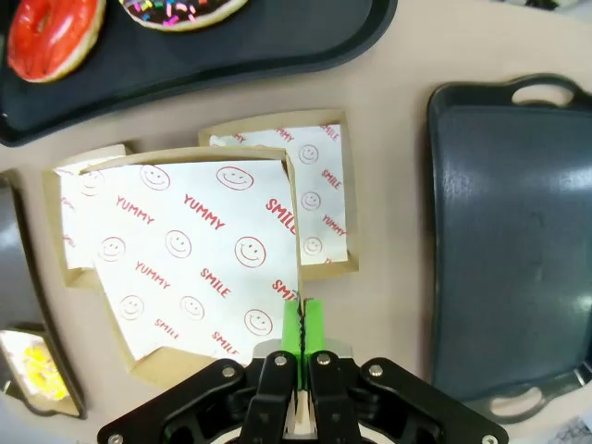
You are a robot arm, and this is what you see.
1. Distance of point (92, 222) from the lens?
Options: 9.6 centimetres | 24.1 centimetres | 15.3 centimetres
15.3 centimetres
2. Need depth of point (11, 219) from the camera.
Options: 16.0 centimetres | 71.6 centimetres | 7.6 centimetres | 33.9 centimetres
33.9 centimetres
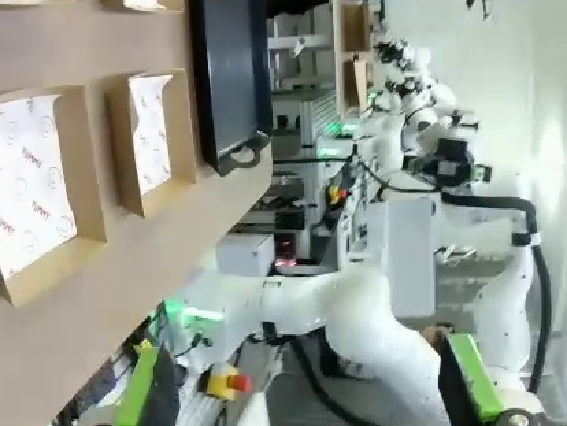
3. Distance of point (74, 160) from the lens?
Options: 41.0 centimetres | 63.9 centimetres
41.0 centimetres
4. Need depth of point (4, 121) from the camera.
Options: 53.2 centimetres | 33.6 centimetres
33.6 centimetres
